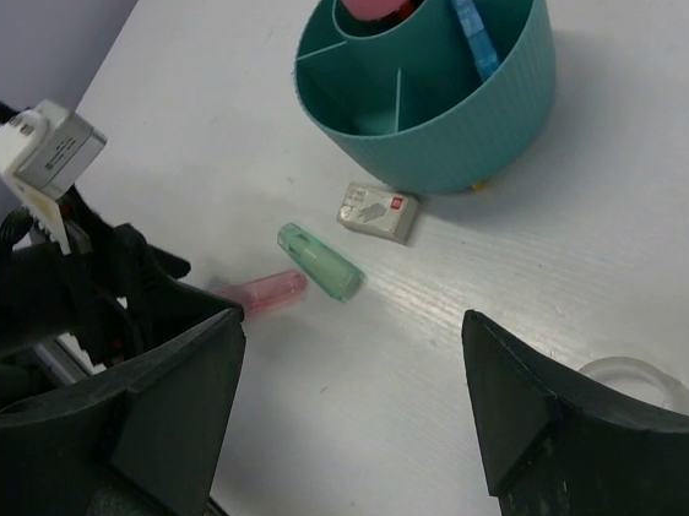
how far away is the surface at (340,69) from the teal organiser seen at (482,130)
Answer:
It's about 10.5 centimetres.
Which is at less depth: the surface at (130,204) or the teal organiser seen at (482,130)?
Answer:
the teal organiser seen at (482,130)
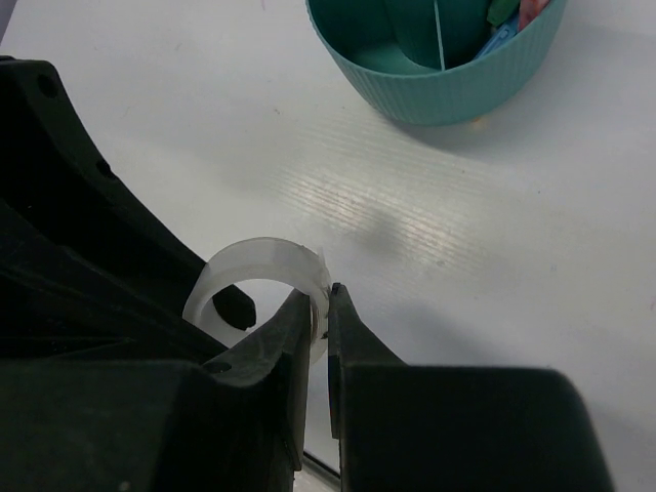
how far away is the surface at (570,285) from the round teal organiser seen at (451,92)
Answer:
It's about 14.4 centimetres.
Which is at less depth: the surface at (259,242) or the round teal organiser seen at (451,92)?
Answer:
the surface at (259,242)
